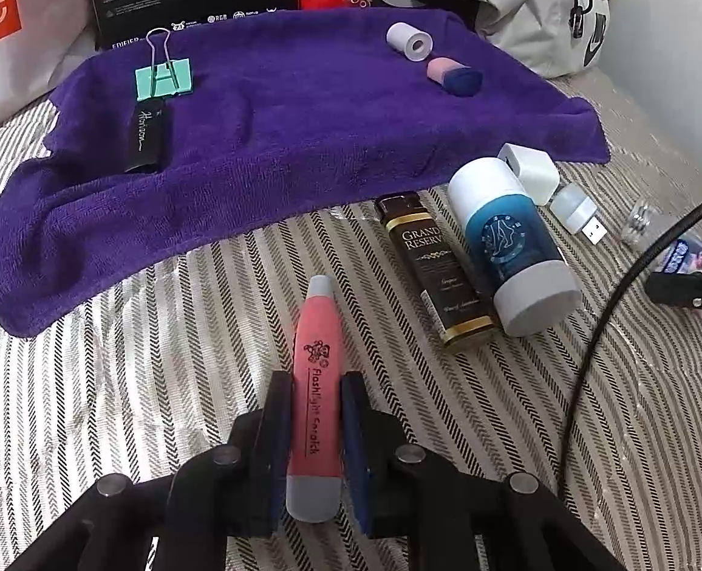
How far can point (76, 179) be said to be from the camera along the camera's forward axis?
5.48 inches

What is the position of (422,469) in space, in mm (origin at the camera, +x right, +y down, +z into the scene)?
(16, 38, 71)

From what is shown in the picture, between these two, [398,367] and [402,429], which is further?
[398,367]

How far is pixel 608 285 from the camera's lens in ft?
0.551

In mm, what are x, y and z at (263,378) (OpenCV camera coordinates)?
(-31, 33, 127)

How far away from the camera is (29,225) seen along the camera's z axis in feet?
0.344

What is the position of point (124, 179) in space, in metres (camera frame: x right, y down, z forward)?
(-0.108, -0.052, 0.151)

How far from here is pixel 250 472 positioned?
7.1cm

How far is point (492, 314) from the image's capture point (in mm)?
150

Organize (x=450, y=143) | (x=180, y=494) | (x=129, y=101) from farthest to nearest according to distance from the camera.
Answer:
(x=129, y=101), (x=450, y=143), (x=180, y=494)

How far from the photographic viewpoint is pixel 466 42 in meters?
0.276

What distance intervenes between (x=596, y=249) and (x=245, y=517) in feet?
0.701

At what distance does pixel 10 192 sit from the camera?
0.357 ft

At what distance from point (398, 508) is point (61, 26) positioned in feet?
1.354

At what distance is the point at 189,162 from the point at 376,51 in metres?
0.210

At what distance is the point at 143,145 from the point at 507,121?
0.655 feet

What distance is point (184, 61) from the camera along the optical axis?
8.27 inches

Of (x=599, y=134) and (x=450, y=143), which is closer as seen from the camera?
(x=450, y=143)

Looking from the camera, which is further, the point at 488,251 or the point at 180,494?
the point at 488,251

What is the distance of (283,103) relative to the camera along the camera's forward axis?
0.713 ft

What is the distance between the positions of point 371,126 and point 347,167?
0.072m

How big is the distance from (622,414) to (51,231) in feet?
0.833

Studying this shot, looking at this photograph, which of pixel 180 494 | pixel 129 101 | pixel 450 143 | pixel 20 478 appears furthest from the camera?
pixel 129 101
